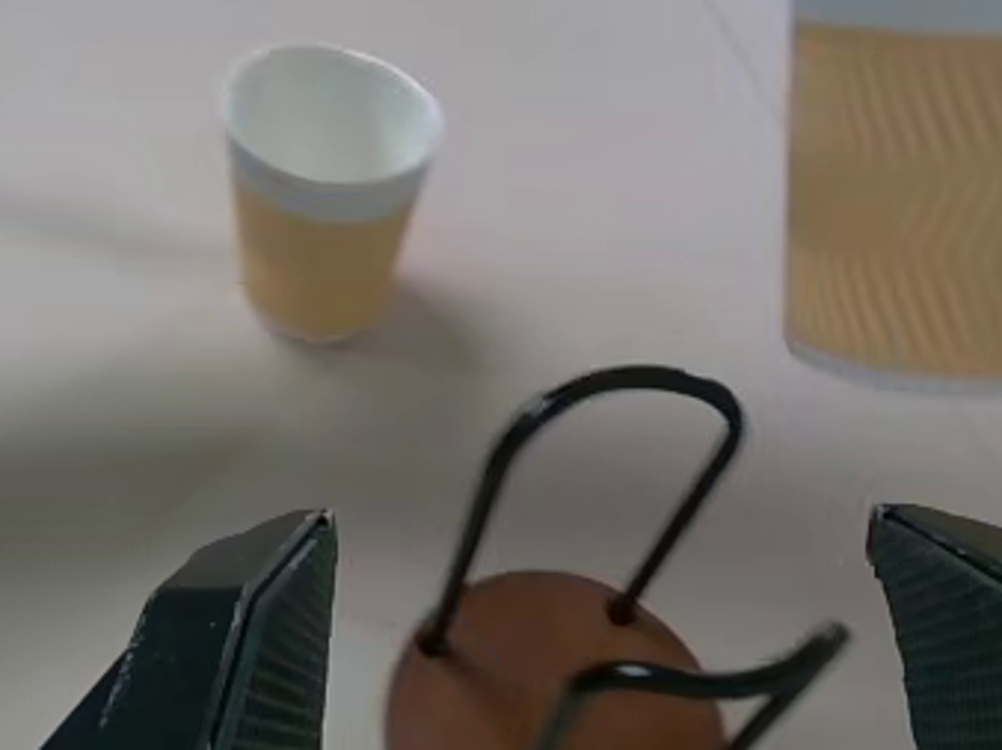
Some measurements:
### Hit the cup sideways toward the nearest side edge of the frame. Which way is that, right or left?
left

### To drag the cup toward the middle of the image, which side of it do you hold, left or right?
right

